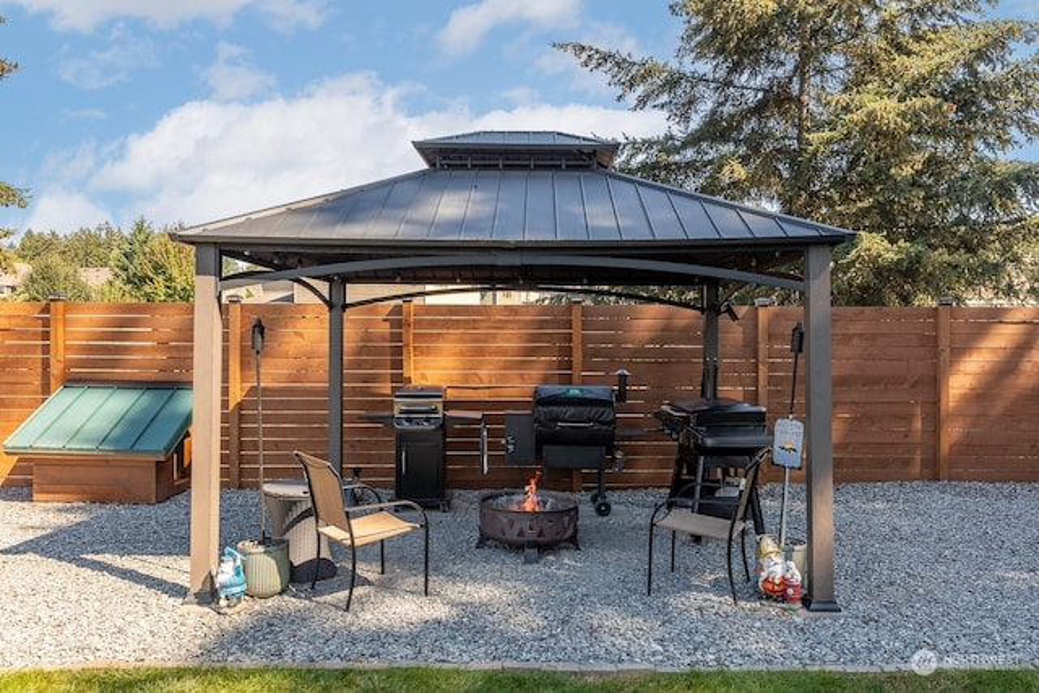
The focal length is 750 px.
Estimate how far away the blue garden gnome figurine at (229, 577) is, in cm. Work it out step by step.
Endpoints: (226, 546), (233, 607)
True span ~ 35.0 cm
Apparent span = sqrt((233 - 226)**2 + (607 - 546)**2) = 61 px
Distance = focal length * true span / apparent span = 750 * 35.0 / 61 = 430.3 cm
